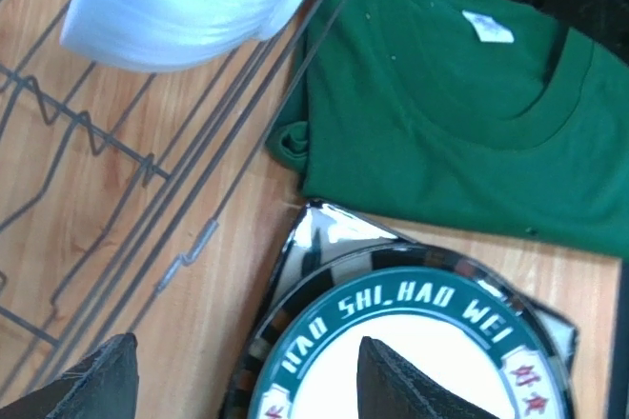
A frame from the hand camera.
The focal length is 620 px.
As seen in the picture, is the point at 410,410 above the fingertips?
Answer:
no
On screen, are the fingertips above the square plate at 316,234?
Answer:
no
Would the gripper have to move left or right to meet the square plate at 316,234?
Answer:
right
